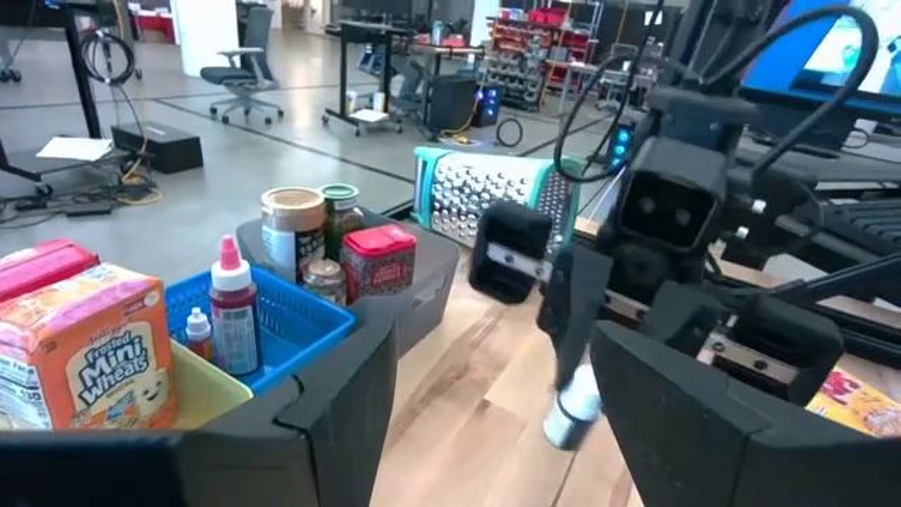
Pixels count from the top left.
the blue tray at pixel (304, 324) L-R distance from jaws:
Left by 14.5 cm.
fingertips to the cereal box at pixel (846, 402):
Right by 32.6 cm, down by 19.3 cm, forward by 22.6 cm.
the orange box at pixel (86, 349) L-R distance from jaws:
Left by 21.4 cm.
